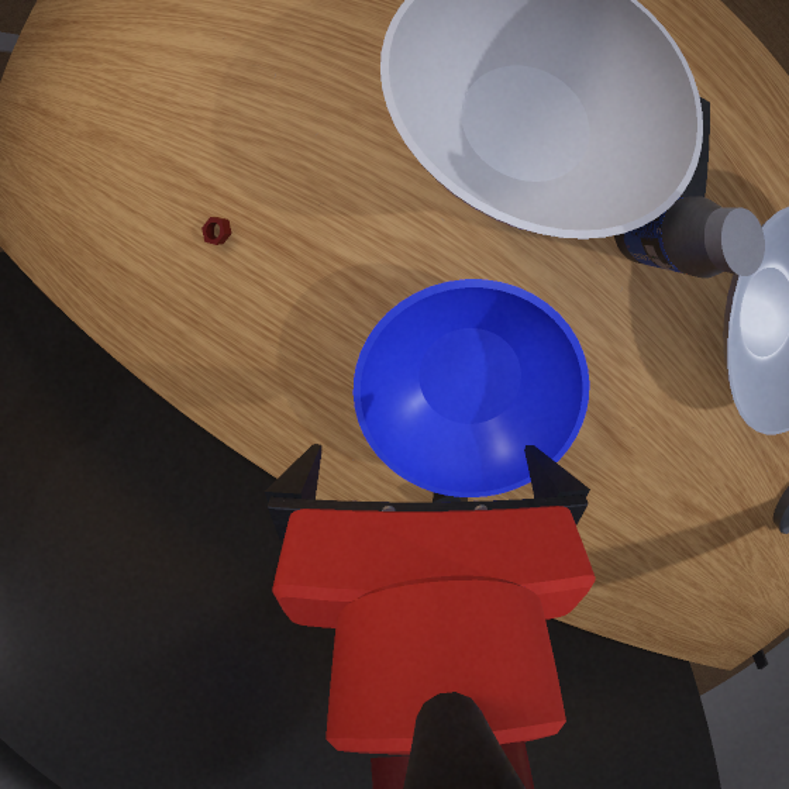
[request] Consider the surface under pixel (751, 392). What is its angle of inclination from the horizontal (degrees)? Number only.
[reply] 44
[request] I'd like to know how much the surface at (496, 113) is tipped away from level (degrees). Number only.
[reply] 0
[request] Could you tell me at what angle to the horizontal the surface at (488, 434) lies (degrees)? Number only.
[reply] 39
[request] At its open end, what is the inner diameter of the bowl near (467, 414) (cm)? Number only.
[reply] 13.7
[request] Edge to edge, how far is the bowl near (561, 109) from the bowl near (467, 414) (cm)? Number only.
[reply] 3.4
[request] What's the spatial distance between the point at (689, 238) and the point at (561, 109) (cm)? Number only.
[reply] 12.0
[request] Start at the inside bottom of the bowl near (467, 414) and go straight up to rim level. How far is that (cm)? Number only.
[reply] 4.0
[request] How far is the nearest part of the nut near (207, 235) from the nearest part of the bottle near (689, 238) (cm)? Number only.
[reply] 26.7
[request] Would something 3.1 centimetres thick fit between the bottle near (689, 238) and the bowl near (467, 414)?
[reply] Yep.
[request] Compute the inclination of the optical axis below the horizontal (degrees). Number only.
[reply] 64
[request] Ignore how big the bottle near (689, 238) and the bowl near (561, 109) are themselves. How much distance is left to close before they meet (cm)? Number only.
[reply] 0.6
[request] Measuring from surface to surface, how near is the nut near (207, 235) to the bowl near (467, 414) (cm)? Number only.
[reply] 13.5
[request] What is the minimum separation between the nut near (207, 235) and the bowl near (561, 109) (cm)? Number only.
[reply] 14.8
